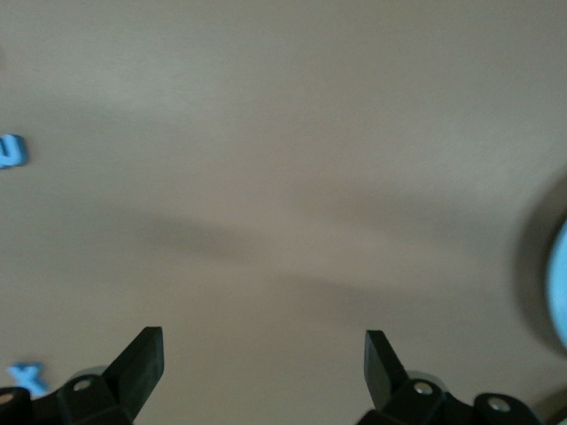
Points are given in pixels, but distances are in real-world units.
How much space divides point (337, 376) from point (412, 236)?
0.472 feet

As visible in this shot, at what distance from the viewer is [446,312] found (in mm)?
294

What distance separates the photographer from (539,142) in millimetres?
265

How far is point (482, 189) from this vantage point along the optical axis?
273mm

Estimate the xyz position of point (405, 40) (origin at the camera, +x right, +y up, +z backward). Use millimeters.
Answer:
(89, 132, -255)

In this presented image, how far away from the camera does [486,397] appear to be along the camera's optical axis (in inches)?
3.89

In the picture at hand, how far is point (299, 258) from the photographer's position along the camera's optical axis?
11.43 inches

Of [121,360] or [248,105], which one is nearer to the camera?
[121,360]

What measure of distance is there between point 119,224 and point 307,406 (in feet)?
0.778

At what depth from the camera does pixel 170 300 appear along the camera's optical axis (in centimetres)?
30.3

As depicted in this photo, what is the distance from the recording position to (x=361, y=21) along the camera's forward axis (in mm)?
253

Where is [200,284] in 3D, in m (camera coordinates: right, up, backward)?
(-0.075, -0.060, -0.299)

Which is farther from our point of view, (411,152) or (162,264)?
(162,264)

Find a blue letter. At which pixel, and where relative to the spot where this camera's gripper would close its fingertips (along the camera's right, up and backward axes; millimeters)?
[10,150], offset (-214, 116, -113)

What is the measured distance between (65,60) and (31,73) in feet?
0.098

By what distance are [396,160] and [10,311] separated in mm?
367

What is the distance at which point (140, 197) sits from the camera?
0.286m
